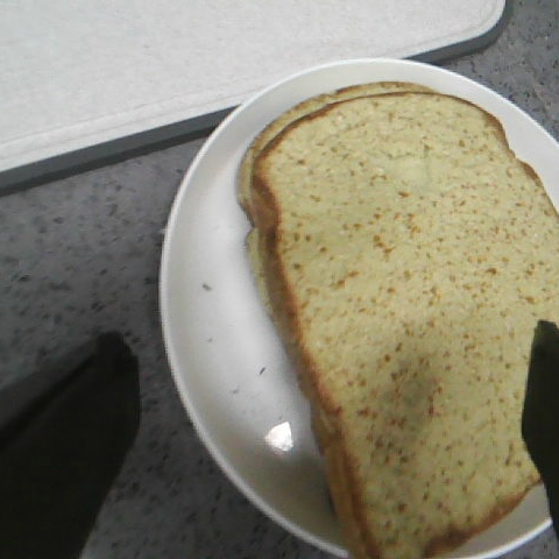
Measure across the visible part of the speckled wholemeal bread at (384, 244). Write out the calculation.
Physical size ≈ 14.6 cm
Endpoints: (313, 101), (515, 505)
Apparent size = √((515 − 313)² + (505 − 101)²) = 452 px
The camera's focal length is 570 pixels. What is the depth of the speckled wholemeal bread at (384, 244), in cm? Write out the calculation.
Distance = focal length × physical size ÷ apparent size = 570 × 14.6 ÷ 452 = 18.4 cm
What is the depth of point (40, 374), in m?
0.08
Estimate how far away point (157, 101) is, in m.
0.21
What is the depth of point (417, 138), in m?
0.20
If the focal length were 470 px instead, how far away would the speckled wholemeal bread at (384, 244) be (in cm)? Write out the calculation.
Distance = focal length × physical size ÷ apparent size = 470 × 14.6 ÷ 452 = 15.2 cm
